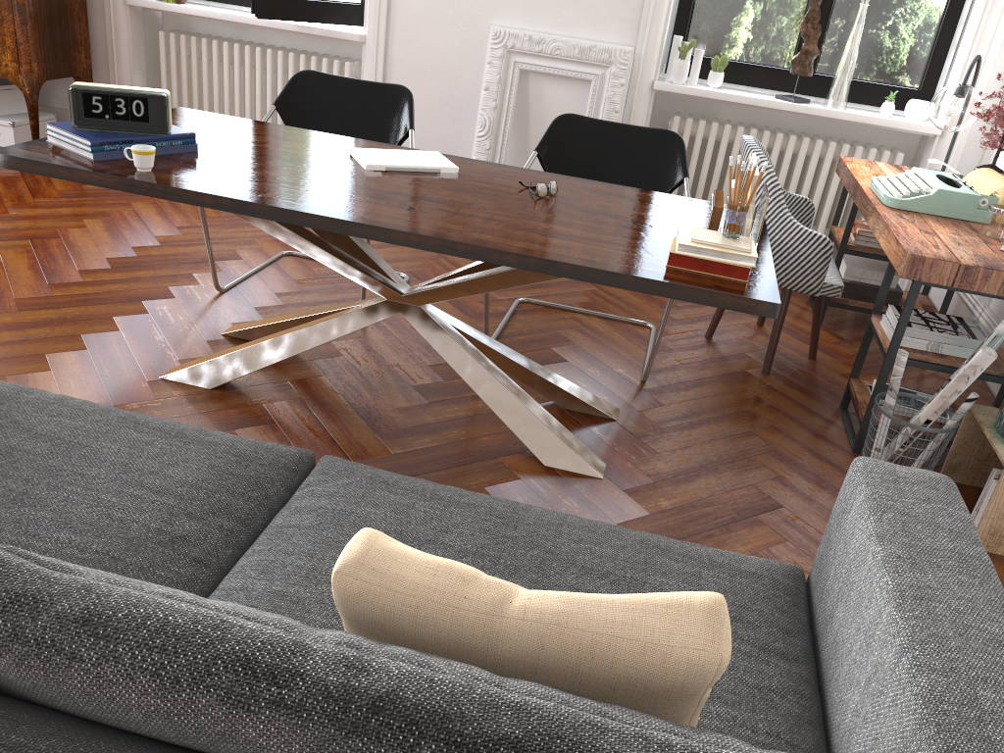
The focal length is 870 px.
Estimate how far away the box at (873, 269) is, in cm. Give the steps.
Edge pixels: (839, 268), (899, 278)
True span ≈ 30.2 cm
Apparent span = √((899 - 839)² + (278 - 268)²) = 61 px
Distance from the camera = focal length × true span / apparent span = 870 × 30.2 / 61 = 430.7 cm
